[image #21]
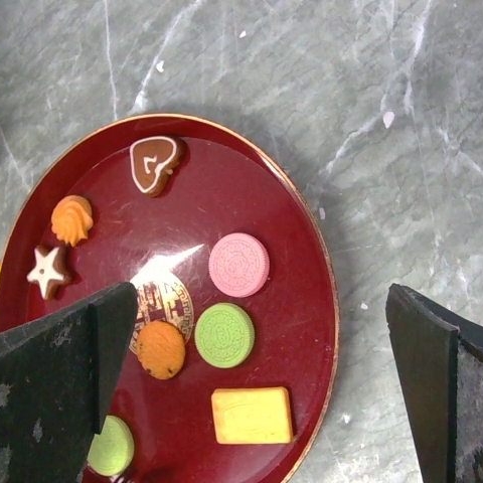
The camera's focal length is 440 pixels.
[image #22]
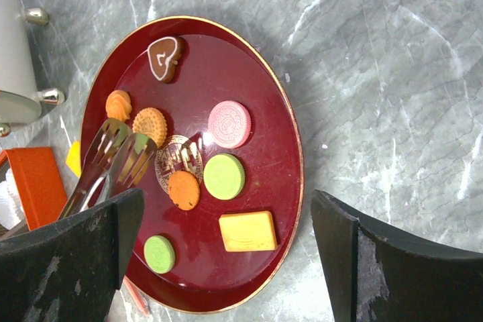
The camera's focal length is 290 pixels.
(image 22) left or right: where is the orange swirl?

left

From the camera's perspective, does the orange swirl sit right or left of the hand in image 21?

left

